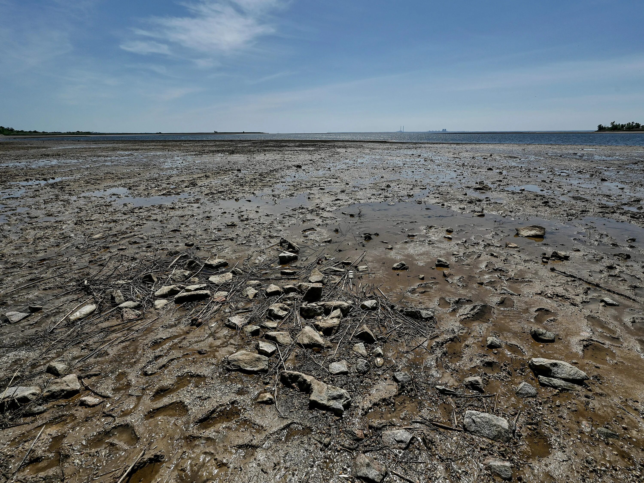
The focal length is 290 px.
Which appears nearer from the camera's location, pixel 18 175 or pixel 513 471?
pixel 513 471

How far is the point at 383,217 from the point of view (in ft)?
29.5

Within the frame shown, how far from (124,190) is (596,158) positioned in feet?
119

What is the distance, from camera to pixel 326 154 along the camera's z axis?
3353cm

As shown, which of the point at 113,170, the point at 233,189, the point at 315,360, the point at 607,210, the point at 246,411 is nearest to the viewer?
the point at 246,411

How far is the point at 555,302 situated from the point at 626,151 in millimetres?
43441

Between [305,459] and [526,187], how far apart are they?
15.5m

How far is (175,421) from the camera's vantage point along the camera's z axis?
8.41 feet

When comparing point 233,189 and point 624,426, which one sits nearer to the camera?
point 624,426

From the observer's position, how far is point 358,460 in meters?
2.24

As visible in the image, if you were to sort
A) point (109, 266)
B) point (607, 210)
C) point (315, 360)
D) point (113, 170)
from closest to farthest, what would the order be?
1. point (315, 360)
2. point (109, 266)
3. point (607, 210)
4. point (113, 170)

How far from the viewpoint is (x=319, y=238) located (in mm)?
7242

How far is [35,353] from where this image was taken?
3.36m

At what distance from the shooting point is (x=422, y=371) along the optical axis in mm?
3174

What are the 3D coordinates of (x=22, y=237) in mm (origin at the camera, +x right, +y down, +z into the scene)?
(-7339, -102, 7070)

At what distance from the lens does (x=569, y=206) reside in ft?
32.4

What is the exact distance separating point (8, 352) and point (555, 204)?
14.0 m

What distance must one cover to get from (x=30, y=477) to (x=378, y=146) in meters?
49.6

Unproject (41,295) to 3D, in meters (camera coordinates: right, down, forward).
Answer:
(-4.44, 0.86, 4.58)

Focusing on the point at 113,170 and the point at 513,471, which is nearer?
the point at 513,471

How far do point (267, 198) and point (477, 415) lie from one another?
10.3m

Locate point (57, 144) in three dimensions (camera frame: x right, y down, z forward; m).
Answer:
(-49.66, -18.29, 54.25)

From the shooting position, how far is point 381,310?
423 cm
